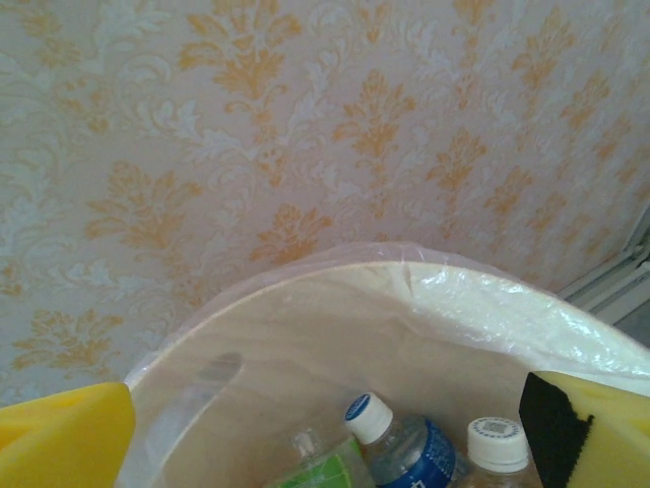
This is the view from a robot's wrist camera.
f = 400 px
Of the green-label bottle at column 324, row 471 and the blue-label bottle at column 406, row 452, the object located closer to the end-effector's fingertips is the green-label bottle.
To bring the white-cap bottle at column 498, row 444 to the horizontal middle of the image, push it to the left.
